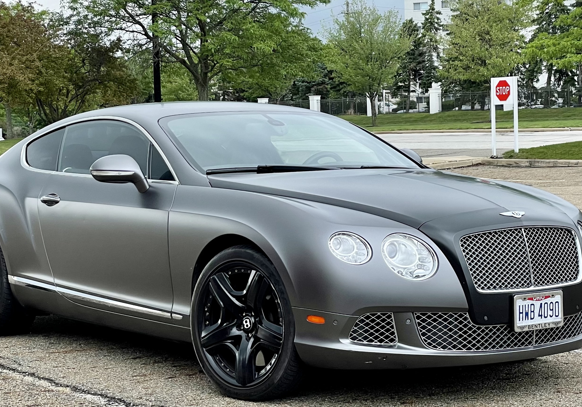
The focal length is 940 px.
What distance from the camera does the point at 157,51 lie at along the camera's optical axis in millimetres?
40889

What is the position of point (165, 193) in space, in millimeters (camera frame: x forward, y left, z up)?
(5135, 685, 56)

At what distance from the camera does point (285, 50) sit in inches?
1635

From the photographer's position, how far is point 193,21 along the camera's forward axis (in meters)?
38.9

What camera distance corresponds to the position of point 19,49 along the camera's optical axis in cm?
4062

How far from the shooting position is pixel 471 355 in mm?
4316

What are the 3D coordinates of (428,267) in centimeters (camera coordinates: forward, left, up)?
(425, -62, -29)

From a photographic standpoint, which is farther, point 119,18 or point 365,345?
point 119,18

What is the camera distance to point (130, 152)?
5.61 meters

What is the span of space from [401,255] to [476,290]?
1.23 ft

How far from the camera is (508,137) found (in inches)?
1722

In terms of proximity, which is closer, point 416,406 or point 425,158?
point 416,406

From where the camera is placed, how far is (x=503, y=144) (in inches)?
1449

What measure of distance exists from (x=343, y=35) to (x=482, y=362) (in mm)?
72633

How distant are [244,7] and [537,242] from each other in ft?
118

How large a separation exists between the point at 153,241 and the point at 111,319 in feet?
2.18

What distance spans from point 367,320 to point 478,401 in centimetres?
74

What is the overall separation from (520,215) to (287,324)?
4.03 ft

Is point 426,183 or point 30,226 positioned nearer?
point 426,183

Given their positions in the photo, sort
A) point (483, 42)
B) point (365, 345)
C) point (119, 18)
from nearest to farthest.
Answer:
point (365, 345), point (119, 18), point (483, 42)

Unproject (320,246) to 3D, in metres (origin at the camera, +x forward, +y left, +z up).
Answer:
(4.26, -0.13, -0.19)

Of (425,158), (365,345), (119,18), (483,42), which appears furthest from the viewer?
(483,42)

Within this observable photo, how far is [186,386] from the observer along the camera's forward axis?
491 cm
